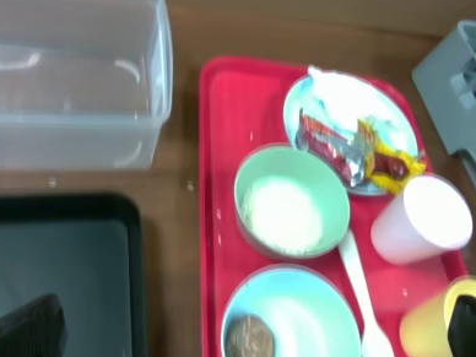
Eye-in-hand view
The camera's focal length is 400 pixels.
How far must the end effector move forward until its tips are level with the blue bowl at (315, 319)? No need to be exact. about 8 in
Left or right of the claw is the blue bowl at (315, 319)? right
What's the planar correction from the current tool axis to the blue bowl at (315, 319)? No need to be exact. right by 2 in; down by 8 in
